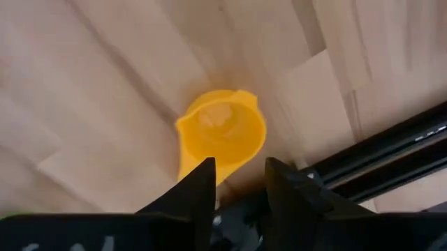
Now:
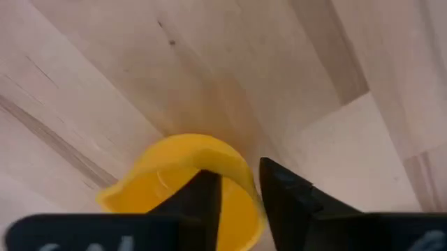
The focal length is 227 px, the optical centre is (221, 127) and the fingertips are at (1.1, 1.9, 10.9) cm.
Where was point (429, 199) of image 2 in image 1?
[356, 125]
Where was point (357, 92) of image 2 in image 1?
[319, 48]
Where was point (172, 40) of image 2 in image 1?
[220, 6]
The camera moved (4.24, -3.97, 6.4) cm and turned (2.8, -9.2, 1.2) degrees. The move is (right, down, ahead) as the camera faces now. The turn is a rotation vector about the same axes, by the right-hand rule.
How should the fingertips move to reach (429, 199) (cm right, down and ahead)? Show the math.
Same point in image 1: (356, 125)
Lens distortion: small
Without the rotation = (356, 125) rotated by (-2.8, 9.2, -1.2) degrees = (411, 133)
Shift in y = 133 - 199 = -66 px
Pixels from centre = 133 - 127 = 6 px
Depth = (focal length · move down - pixels from centre · move ahead) / shift = (227 · (-3.97) - 6 · 6.4) / (-66) = (-901.19 - 38.4) / (-66) = -939.59 / (-66) = 14.2 cm
Right of the camera ≈ 13.2 cm
Down from the camera ≈ 4.5 cm
From the fingertips = (right, down, depth) - fingertips = (13.2, 4.5, 14.2) - (1.1, 1.9, 10.9) = (12.1, 2.6, 3.3) cm
Between the fingers? no
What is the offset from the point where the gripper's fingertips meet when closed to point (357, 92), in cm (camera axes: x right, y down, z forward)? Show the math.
Same point in image 1: (319, 48)
Lens distortion: small
Without the rotation = (319, 48) rotated by (-2.8, 9.2, -1.2) degrees = (362, 51)
Shift in y = 51 - 92 = -41 px
Pixels from centre = 51 - 127 = -76 px
Depth = (focal length · move down - pixels from centre · move ahead) / shift = (227 · (-3.97) - (-76) · 6.4) / (-41) = (-901.19 - (-486.4)) / (-41) = -414.79 / (-41) = 10.1 cm
Right of the camera = (x - centre x) · depth / focal length = (357 - 221) · 10.1 / 227 = 6.1 cm
Down from the camera = (y - centre y) · depth / focal length = (92 - 127) · 10.1 / 227 = -1.6 cm
From the fingertips = (right, down, depth) - fingertips = (6.1, -1.6, 10.1) - (1.1, 1.9, 10.9) = (5.0, -3.5, -0.8) cm
Between the fingers? no
